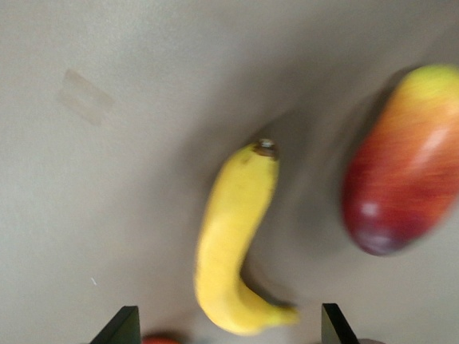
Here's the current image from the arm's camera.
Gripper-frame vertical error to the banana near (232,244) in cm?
2.2 cm up in the wrist view.
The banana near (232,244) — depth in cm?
Around 22.2 cm.
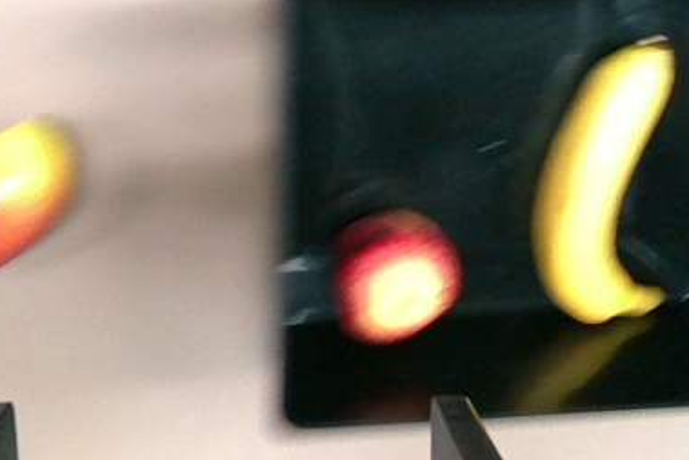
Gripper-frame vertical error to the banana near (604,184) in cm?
1.8 cm up in the wrist view.
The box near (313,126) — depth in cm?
Around 42.8 cm.
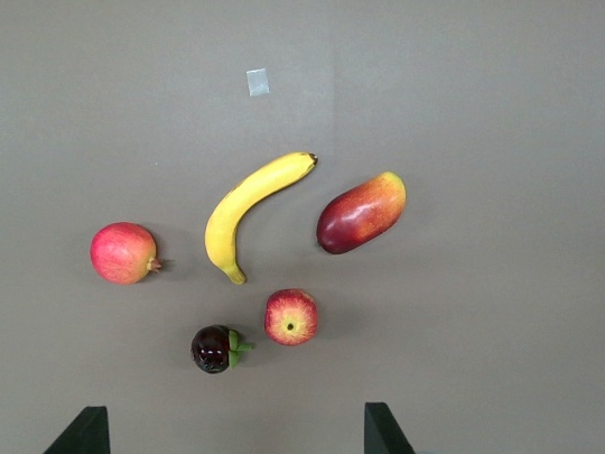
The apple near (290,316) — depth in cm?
Around 52.7 cm.
